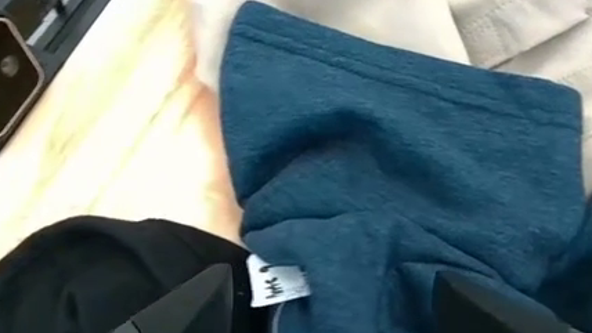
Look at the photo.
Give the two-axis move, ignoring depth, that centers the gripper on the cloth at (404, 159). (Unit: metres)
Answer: right: 0.033; up: 0.013
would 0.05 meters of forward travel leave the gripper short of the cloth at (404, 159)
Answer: yes
